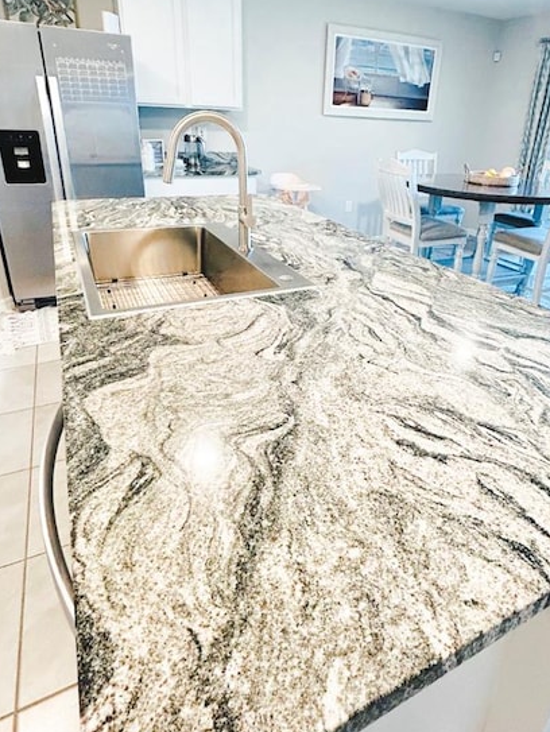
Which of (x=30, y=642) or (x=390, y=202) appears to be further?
(x=390, y=202)

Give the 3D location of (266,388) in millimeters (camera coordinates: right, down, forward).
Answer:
(-10, 29, 760)

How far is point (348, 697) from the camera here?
39 centimetres

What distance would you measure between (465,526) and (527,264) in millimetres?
4180

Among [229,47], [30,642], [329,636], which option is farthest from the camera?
[229,47]

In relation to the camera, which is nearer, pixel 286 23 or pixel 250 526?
pixel 250 526

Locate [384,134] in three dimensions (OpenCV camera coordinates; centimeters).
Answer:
(113, -238, 441)

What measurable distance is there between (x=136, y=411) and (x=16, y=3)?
11.4 ft

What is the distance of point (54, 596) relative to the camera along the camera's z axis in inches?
61.2

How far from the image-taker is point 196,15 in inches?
119

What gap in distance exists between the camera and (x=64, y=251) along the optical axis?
4.75ft

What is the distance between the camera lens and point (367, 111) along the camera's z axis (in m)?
4.19

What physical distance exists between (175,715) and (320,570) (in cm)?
16

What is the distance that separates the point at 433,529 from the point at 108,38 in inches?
127

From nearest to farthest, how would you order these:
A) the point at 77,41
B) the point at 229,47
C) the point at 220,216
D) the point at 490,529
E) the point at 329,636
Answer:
1. the point at 329,636
2. the point at 490,529
3. the point at 220,216
4. the point at 77,41
5. the point at 229,47

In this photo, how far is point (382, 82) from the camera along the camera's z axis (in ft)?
13.5

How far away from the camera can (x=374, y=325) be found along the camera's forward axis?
954mm

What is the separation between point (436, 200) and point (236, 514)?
349 cm

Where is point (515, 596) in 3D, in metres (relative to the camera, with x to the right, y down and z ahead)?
(0.23, 0.21, 0.46)

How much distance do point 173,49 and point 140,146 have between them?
75 cm

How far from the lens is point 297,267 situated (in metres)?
1.29

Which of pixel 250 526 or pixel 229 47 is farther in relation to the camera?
pixel 229 47

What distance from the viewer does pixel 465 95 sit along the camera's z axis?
4584 millimetres
